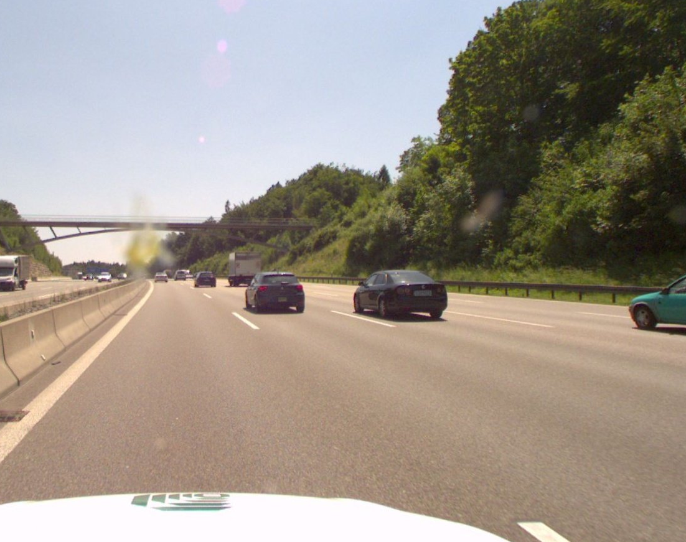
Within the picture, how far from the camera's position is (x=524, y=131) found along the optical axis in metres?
59.5

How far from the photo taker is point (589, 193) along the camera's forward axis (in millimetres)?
39466

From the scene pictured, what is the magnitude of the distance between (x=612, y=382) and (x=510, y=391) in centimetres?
160

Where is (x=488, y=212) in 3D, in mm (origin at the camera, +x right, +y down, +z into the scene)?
(10716, -4633, 53668)

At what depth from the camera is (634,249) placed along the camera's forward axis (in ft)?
119

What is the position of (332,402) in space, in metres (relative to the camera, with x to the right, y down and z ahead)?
(-0.19, 1.47, 7.10)

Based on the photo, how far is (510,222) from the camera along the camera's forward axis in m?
48.5

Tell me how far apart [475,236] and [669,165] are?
18598mm

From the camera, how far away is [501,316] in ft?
66.6

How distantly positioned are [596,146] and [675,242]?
12004 millimetres

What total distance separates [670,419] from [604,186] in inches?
1424

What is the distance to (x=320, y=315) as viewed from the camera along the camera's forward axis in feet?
65.4

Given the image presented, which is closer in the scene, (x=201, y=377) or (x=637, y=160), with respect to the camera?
(x=201, y=377)

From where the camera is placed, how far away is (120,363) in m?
9.40

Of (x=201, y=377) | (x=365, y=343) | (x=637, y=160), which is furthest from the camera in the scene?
(x=637, y=160)

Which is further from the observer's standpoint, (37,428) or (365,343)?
(365,343)

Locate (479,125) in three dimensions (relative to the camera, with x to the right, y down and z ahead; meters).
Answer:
(11.48, -13.26, 61.20)

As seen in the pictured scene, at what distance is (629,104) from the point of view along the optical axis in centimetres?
4351

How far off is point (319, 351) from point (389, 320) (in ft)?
23.8

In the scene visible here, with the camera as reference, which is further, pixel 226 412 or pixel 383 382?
pixel 383 382

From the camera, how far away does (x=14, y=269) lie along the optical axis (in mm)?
46587

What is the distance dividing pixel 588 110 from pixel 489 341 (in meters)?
49.4

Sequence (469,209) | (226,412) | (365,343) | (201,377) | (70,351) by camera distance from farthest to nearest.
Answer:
(469,209) → (365,343) → (70,351) → (201,377) → (226,412)
